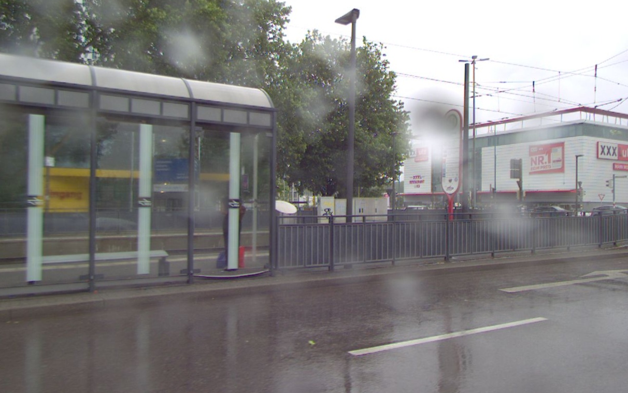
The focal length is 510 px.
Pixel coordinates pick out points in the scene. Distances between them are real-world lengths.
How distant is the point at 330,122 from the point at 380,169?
6.85m

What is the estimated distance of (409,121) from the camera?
1895 inches

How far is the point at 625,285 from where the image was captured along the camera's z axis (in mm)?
14175

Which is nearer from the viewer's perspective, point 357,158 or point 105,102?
point 105,102

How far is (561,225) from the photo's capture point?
12.6 m

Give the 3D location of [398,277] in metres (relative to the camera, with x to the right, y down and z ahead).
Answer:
(1.50, 1.37, 8.97)

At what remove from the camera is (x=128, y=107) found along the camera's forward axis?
24.1 feet

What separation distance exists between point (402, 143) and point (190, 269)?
41.6 metres

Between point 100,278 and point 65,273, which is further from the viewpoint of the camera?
point 65,273

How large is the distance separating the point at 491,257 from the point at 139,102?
747cm

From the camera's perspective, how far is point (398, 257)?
10024 millimetres

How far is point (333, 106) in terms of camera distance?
44.6 meters

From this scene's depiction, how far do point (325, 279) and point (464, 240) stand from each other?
3.90 metres

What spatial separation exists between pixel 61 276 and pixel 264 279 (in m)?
3.01

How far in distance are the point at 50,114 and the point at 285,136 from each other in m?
31.6

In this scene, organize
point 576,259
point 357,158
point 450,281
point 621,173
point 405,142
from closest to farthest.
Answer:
1. point 450,281
2. point 576,259
3. point 621,173
4. point 357,158
5. point 405,142

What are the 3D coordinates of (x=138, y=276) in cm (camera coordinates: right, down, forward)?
(-253, 110, 740)

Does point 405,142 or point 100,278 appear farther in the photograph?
point 405,142

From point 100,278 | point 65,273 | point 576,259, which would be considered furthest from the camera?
point 576,259

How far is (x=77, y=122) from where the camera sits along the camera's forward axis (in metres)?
8.54

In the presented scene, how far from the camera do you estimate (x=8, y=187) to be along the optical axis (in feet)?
21.5

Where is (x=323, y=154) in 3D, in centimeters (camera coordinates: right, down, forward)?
(87, -359, 4525)

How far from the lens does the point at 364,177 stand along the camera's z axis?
47064 millimetres
